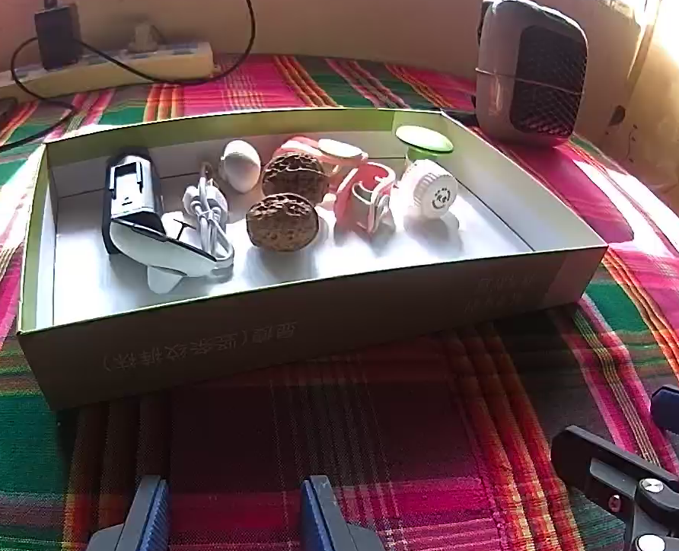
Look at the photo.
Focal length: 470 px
Operator: For this image, is the surface at (173, 415) less than 2 inches away from the camera? Answer yes or no.
Robot: No
Operator: If I'm looking through this camera, how far away is the surface at (172, 202)? Tell me briefly.
Robot: About 8.9 inches.
Operator: Which is closer to where the photo was taken from, the surface at (56, 133) or the surface at (245, 511)? Tell me briefly.
Robot: The surface at (245, 511), by the look of it.
Operator: Depth estimate for the surface at (500, 243), please. Tell me briefly.
Robot: Maybe 9.8 inches.
Operator: How far away from the viewer does the surface at (347, 39) sit? Tell me briefly.
Robot: Close to 21.9 inches.
Operator: Less than 4 inches between the lens and the surface at (360, 196)? Answer yes or no.
Robot: No
